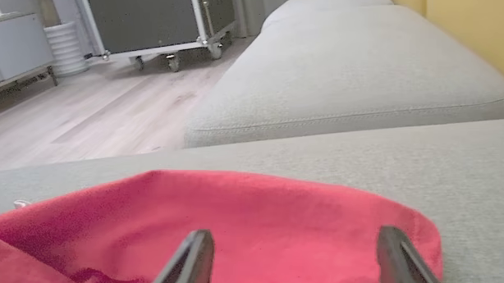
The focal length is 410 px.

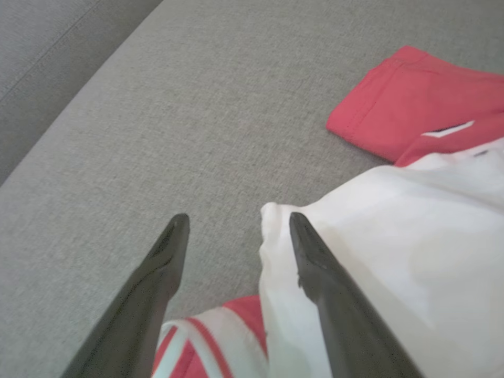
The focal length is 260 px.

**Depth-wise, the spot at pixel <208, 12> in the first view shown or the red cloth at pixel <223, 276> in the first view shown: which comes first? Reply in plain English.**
Comparing the spot at pixel <208, 12> in the first view shown and the red cloth at pixel <223, 276> in the first view shown, the smaller distance from the camera belongs to the red cloth at pixel <223, 276> in the first view shown.

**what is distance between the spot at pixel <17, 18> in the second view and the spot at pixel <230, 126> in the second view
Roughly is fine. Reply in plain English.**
The direct distance between the spot at pixel <17, 18> in the second view and the spot at pixel <230, 126> in the second view works out to 0.3m.

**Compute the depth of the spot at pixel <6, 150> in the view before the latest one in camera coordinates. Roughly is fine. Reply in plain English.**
The estimated depth of the spot at pixel <6, 150> in the view before the latest one from the camera is 1.9m.

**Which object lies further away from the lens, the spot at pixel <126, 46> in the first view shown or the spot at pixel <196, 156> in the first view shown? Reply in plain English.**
Comparing the spot at pixel <126, 46> in the first view shown with the spot at pixel <196, 156> in the first view shown, the object at greater depth is the spot at pixel <126, 46> in the first view shown.

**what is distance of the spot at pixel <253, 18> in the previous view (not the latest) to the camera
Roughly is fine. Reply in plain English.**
The spot at pixel <253, 18> in the previous view (not the latest) has a depth from the camera of 3.7m.

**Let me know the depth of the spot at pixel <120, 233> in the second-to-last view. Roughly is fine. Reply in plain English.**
The distance from the camera to the spot at pixel <120, 233> in the second-to-last view is 0.2m.

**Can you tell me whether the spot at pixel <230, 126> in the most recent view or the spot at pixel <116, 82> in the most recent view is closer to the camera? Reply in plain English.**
Of the spot at pixel <230, 126> in the most recent view and the spot at pixel <116, 82> in the most recent view, the one in front from the camera's view is the spot at pixel <230, 126> in the most recent view.

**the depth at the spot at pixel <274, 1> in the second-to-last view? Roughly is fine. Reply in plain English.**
The spot at pixel <274, 1> in the second-to-last view has a depth from the camera of 3.6m.

